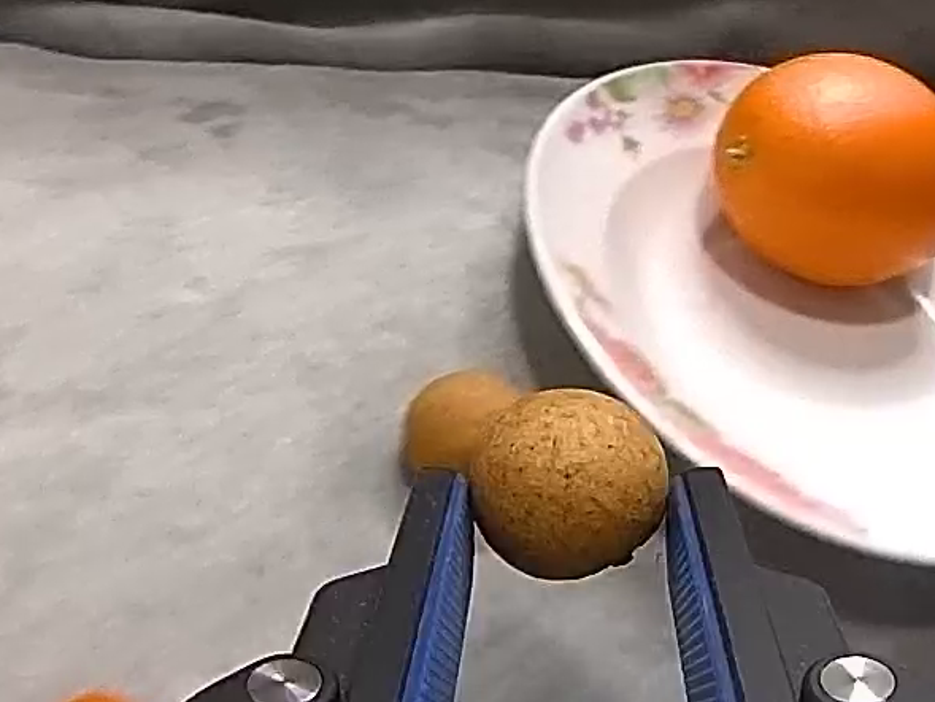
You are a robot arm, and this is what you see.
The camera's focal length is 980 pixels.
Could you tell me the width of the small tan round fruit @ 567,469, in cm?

2.3 centimetres

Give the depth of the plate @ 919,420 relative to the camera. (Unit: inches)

9.8 inches

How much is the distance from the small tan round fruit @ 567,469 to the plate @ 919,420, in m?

0.168 metres

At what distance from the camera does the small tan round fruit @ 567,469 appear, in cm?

11.2 centimetres

